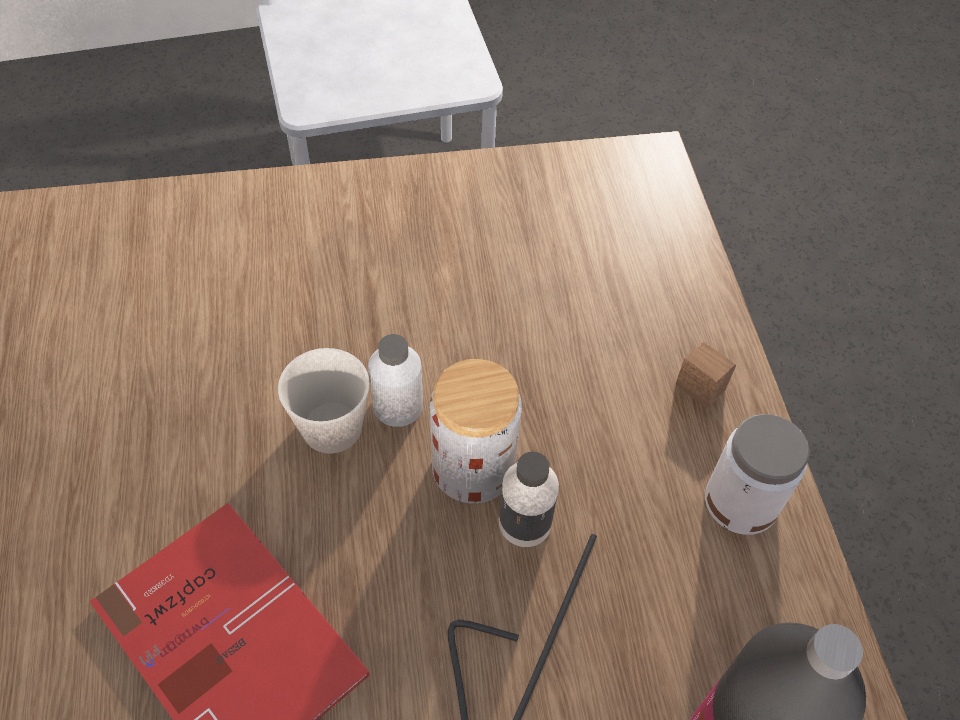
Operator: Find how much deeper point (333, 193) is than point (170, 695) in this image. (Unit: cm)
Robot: 37.3 cm.
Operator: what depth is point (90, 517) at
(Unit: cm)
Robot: 98.2 cm.
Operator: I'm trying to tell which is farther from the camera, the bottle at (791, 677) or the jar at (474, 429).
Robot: The jar.
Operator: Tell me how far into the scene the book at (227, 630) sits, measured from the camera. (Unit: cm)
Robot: 90.7 cm.
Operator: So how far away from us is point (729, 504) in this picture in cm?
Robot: 95.2 cm.
